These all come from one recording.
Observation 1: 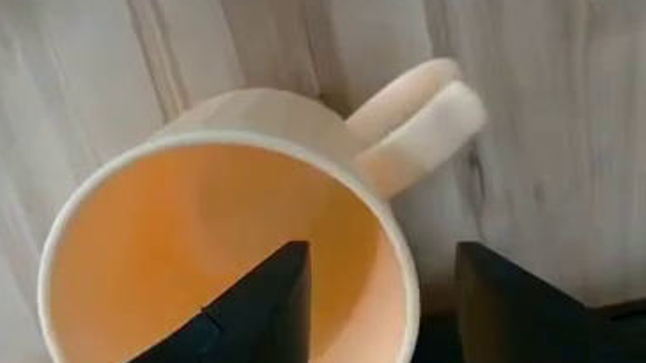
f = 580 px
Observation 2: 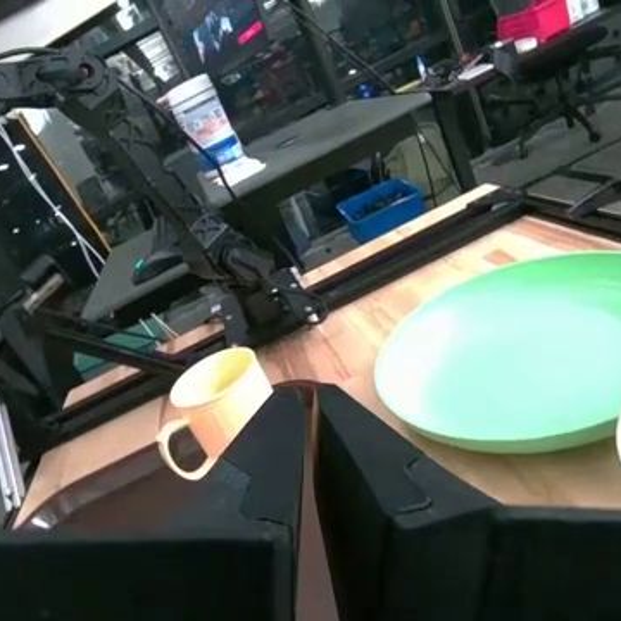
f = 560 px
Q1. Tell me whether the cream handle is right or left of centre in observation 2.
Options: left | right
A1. left

